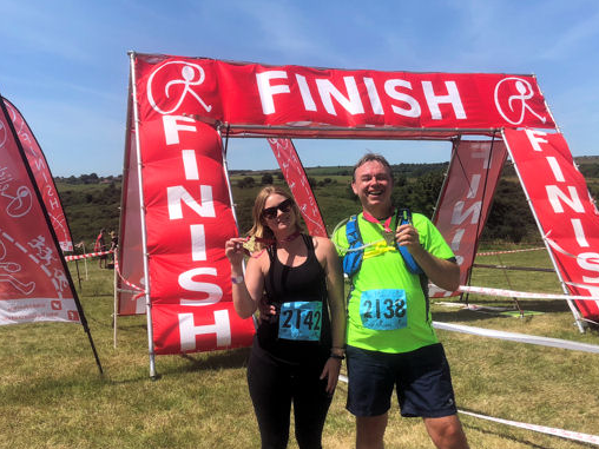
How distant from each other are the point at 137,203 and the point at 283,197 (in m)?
5.47

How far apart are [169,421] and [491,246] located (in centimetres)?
2075

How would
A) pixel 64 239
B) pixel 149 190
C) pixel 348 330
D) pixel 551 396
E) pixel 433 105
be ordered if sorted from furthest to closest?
pixel 64 239, pixel 433 105, pixel 149 190, pixel 551 396, pixel 348 330

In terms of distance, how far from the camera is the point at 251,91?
6.97 m

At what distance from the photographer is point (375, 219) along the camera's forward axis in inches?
101

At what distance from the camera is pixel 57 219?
12.3 meters

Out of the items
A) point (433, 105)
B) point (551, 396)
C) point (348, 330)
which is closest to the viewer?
point (348, 330)

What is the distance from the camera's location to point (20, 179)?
4.80m

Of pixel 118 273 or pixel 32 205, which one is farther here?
pixel 118 273

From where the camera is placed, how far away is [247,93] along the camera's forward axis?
273 inches

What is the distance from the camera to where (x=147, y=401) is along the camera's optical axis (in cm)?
499

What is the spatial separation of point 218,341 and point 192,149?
2.42 m

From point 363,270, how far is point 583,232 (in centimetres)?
627

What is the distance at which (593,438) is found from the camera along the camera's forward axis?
10.2 feet

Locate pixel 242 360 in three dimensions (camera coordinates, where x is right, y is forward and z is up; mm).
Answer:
(-731, 6222, -1742)

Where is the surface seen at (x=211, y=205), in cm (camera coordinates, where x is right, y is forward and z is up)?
(-108, 600, 24)

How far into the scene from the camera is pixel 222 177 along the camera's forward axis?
245 inches

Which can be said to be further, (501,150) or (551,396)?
(501,150)

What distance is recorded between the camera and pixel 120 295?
832cm

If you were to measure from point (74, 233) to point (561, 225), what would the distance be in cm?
4614

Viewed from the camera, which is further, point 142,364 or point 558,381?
point 142,364

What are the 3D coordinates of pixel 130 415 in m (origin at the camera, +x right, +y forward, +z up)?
(-1.61, 4.66, -1.82)

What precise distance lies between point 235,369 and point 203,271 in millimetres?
1260
